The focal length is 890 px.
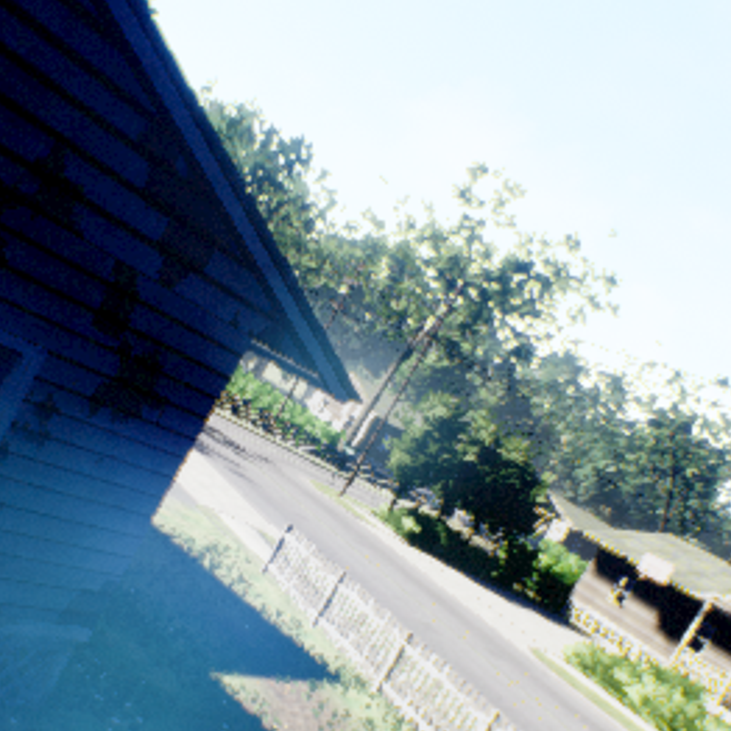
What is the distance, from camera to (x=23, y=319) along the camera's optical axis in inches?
275

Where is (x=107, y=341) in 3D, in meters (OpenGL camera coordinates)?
(-2.26, 0.18, -7.66)

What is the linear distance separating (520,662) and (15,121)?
956 inches

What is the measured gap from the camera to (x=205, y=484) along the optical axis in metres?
26.5

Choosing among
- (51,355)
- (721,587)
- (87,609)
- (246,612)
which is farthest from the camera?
(721,587)

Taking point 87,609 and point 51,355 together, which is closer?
point 51,355

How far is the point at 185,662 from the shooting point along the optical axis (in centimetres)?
1210

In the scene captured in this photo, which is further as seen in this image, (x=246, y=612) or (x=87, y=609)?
(x=246, y=612)

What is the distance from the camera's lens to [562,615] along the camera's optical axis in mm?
48170

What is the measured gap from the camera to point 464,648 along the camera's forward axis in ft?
79.5

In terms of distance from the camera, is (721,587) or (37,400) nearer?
(37,400)

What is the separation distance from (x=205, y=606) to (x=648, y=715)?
19.2 meters

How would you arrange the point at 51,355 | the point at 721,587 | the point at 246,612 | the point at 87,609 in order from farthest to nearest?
the point at 721,587 > the point at 246,612 > the point at 87,609 > the point at 51,355

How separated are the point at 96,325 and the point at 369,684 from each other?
35.0 ft

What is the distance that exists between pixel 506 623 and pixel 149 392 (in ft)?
90.5

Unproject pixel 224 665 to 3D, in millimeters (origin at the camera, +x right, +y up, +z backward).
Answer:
(-2135, -4528, -12842)

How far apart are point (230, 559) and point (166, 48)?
14625 mm

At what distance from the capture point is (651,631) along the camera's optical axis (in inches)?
1750

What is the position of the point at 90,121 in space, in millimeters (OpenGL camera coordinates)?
(-2090, 1801, -6844)

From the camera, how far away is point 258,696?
12296 mm

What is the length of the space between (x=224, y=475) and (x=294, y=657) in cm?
1573

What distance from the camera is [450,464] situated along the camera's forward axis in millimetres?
41706

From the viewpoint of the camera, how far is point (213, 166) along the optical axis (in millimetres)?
7184
